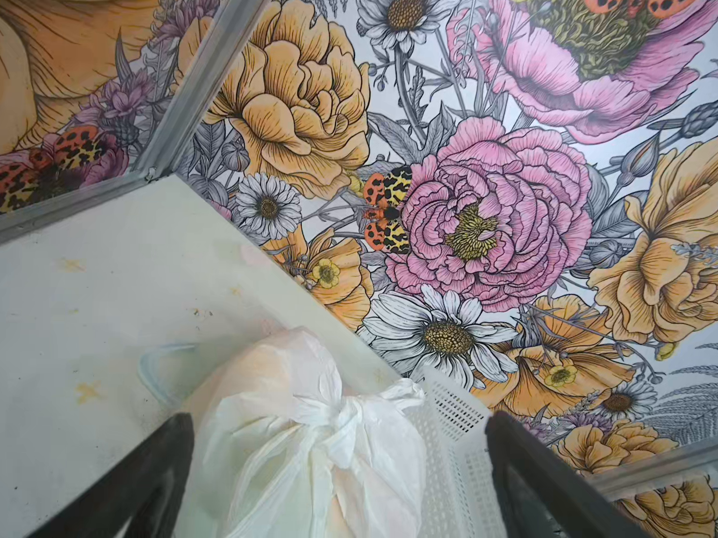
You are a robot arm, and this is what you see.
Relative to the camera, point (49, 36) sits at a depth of 23.3 centimetres.
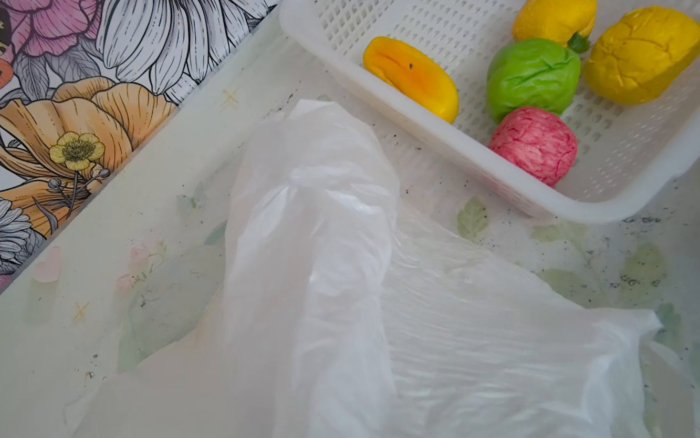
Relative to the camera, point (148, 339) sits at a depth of 38.4 centimetres.
